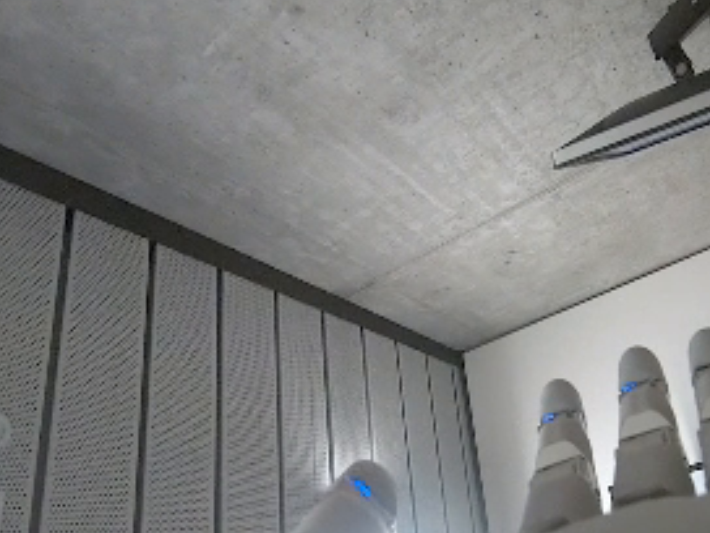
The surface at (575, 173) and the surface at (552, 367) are 0.93 m apart.
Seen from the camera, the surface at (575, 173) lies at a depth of 1.66 m.
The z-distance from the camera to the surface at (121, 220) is 1.67 m.
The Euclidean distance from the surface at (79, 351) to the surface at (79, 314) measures 0.08 m.
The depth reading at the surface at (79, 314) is 1.49 m.
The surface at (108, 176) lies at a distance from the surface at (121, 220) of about 0.10 m.
